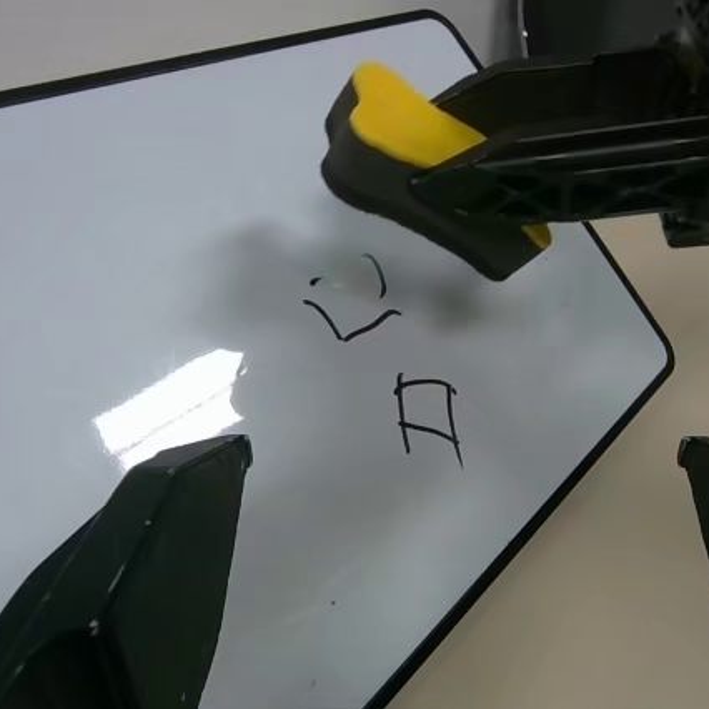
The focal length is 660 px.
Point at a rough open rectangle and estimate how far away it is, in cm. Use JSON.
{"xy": [350, 303], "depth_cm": 22.6}
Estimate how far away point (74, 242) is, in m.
0.18
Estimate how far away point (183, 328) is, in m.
0.19
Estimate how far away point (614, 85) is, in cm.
18.2
